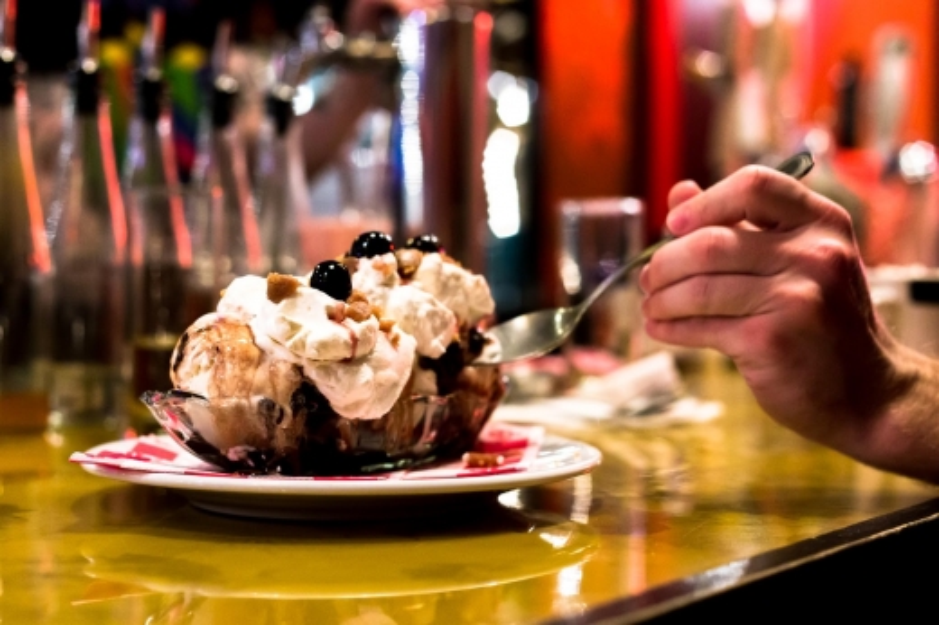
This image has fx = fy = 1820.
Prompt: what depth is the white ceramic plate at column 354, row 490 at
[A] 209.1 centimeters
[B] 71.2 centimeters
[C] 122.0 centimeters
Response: [B]

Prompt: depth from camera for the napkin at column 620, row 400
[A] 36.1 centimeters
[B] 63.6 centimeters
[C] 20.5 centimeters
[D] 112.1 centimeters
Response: [D]

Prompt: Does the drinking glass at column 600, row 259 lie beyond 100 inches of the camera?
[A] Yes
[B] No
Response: [B]

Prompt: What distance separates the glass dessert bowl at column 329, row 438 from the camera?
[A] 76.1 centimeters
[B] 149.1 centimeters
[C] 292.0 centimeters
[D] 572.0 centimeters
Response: [A]

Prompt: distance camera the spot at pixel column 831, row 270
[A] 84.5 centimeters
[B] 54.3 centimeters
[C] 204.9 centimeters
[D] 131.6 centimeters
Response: [A]

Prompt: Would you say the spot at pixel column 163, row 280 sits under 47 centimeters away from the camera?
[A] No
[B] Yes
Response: [A]

